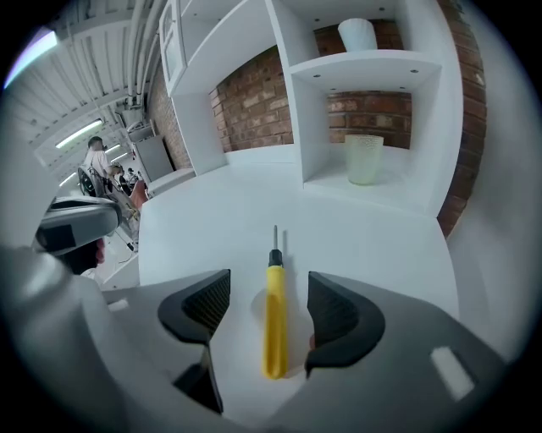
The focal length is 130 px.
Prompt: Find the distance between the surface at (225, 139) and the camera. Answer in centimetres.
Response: 84.4 centimetres from the camera.

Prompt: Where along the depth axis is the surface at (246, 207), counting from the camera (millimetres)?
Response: Close to 273 millimetres.

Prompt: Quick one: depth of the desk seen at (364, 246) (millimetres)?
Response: 136 millimetres or so.

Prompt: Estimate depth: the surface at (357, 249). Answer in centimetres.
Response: The surface at (357, 249) sits about 13.6 centimetres away.

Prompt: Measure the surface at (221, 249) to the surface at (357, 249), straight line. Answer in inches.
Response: Approximately 7.4 inches.

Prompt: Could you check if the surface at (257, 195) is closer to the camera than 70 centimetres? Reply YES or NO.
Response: YES

